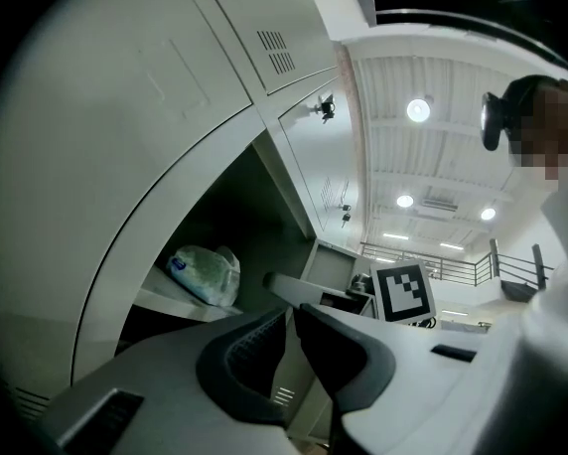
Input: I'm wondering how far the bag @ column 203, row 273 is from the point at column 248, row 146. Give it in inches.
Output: Estimated: 8.8 inches.
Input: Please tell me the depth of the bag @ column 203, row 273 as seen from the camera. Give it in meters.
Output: Roughly 0.249 meters.
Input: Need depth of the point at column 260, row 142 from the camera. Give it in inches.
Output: The point at column 260, row 142 sits about 6.8 inches away.
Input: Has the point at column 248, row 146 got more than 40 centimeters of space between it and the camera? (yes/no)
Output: no
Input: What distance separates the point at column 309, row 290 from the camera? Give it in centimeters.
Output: That's 15.7 centimeters.
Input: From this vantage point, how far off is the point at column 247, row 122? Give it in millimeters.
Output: Its depth is about 137 millimeters.
